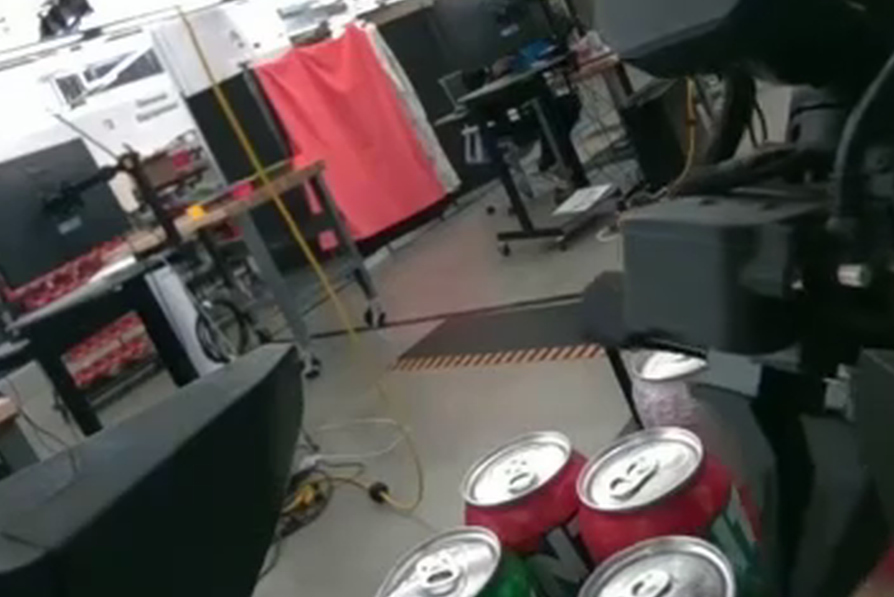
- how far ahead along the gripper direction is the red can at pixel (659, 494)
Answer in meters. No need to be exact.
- 0.16 meters
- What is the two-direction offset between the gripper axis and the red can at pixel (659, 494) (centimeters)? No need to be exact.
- 5 centimeters right and 14 centimeters down
